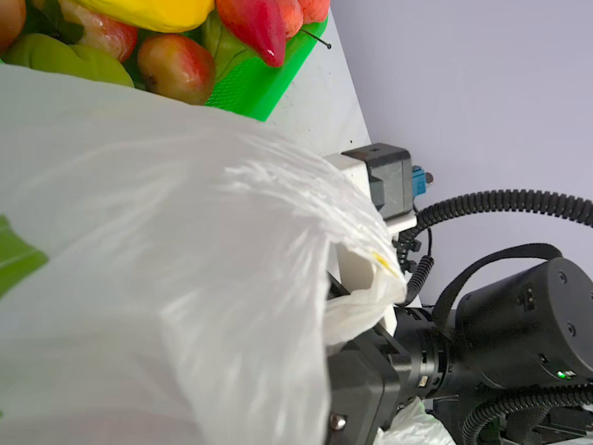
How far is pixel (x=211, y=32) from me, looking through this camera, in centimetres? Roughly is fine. ~37 cm.
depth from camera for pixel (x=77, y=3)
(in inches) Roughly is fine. ~10 in.
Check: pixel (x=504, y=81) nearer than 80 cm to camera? Yes.
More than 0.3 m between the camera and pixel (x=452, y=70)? Yes.
